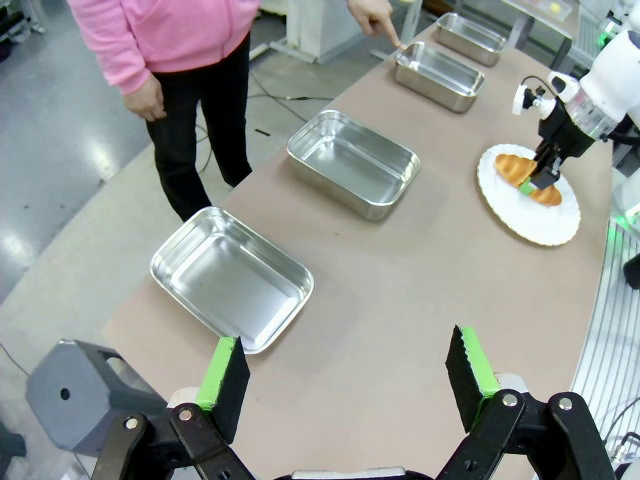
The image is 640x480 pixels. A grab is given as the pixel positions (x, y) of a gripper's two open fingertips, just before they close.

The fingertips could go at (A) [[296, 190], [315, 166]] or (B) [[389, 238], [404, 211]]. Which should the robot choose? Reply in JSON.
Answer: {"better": "A", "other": "misses"}

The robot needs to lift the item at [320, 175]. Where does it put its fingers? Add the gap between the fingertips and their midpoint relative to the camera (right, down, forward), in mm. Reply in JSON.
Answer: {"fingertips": [[390, 189], [412, 202]], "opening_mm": 39, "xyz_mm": [124, -75, 537]}

